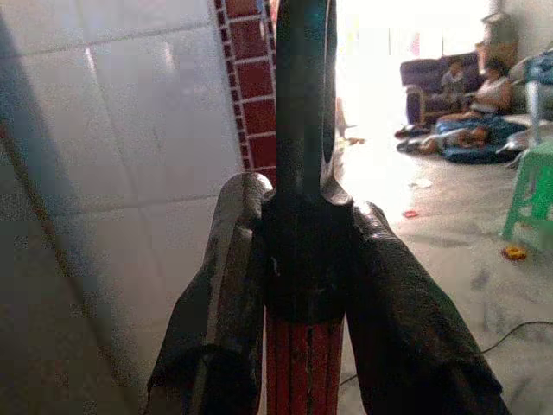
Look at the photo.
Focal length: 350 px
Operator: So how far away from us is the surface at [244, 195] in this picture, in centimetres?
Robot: ~9.1 centimetres
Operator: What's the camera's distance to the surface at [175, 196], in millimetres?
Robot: ~572 millimetres
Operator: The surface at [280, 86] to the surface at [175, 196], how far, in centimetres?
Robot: ~52.8 centimetres
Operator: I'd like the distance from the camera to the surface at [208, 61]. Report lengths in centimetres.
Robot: ~49.2 centimetres
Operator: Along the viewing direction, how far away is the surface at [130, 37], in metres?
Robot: ~0.488 metres
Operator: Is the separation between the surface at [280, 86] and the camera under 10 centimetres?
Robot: yes
